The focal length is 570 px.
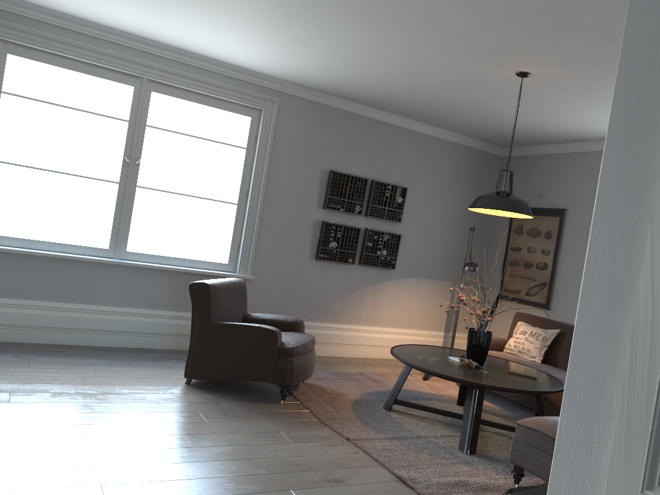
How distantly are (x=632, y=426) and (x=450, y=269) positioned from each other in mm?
5863

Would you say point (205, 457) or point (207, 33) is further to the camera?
point (207, 33)

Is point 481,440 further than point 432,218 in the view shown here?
No

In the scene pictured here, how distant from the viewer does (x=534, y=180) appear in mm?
6789

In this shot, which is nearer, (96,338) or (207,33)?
(207,33)

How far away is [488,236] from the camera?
7.27m

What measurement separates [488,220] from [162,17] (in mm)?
4585

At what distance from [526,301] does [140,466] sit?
4.97m

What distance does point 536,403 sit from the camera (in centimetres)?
432

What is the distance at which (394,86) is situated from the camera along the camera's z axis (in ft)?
17.1

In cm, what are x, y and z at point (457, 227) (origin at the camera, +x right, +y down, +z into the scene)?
(156, -20, 701)

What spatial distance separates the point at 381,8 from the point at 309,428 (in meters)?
2.75

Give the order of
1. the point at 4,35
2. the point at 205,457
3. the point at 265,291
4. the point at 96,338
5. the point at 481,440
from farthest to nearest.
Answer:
the point at 265,291 → the point at 96,338 → the point at 4,35 → the point at 481,440 → the point at 205,457

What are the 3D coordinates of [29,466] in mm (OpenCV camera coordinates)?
(-1393, 1034, 2648)

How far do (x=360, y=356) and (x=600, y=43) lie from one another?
13.2ft

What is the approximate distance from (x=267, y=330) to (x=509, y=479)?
188cm

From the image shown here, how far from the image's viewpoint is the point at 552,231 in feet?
21.1

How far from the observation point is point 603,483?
50.5 inches

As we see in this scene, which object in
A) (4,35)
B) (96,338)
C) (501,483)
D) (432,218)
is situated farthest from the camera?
(432,218)

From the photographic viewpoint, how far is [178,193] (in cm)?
537

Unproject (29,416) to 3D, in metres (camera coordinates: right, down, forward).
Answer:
(-1.71, 0.98, 3.25)

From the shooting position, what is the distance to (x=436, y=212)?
22.4 feet

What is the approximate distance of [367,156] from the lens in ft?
20.6
